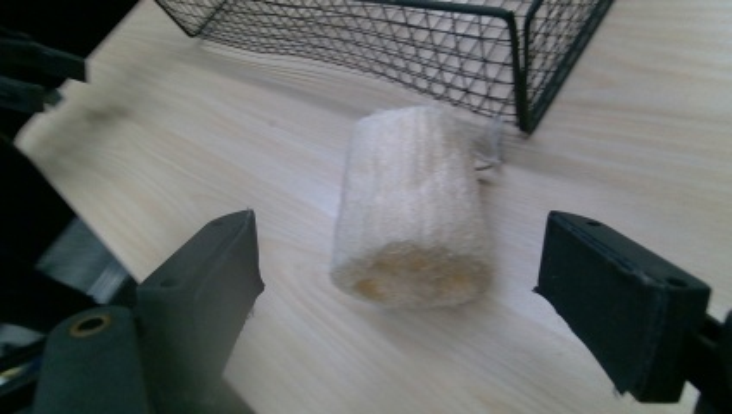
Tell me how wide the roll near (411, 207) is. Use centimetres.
roughly 6 centimetres
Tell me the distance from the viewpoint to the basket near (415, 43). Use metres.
roughly 0.27 metres
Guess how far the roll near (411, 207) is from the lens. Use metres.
roughly 0.14 metres
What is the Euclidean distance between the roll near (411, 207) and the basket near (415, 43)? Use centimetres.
roughly 17 centimetres
